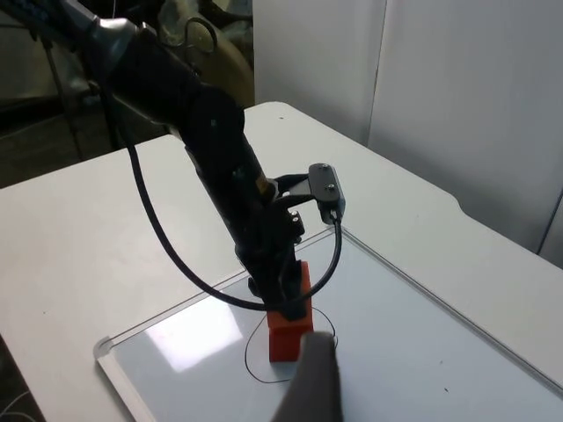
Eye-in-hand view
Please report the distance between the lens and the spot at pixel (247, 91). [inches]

72 inches

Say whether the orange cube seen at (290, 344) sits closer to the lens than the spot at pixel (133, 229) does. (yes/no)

yes

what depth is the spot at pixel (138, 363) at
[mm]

618 millimetres

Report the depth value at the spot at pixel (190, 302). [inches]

27 inches

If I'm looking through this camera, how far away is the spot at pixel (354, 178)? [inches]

37 inches

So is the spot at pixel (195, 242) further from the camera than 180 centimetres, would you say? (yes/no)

no

